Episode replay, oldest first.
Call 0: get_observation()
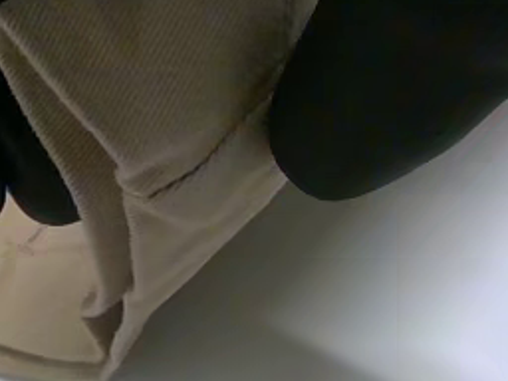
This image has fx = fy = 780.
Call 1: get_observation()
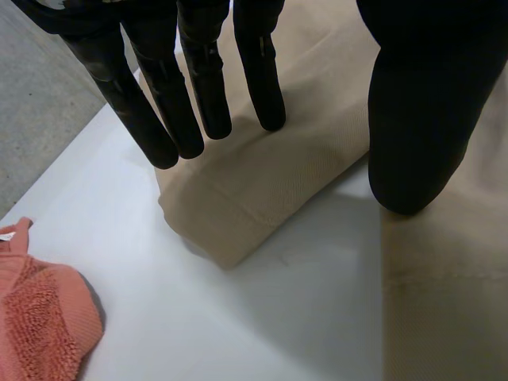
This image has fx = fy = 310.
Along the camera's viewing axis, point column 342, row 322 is 11.5 cm out.
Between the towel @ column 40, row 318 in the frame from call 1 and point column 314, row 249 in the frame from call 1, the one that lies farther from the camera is the towel @ column 40, row 318 in the frame from call 1.
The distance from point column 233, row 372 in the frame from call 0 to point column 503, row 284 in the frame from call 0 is 6.9 cm.
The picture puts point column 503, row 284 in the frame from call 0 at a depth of 19.5 cm.
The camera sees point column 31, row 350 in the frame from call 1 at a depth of 16.0 cm.
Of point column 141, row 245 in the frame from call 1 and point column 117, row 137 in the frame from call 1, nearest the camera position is point column 141, row 245 in the frame from call 1.
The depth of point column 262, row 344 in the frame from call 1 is 12.4 cm.
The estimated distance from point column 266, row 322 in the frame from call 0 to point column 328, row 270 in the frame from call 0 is 2.2 cm.
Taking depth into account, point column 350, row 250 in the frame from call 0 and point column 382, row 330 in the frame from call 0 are 2.7 cm apart.
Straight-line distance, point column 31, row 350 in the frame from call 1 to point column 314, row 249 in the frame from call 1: 15.5 cm.
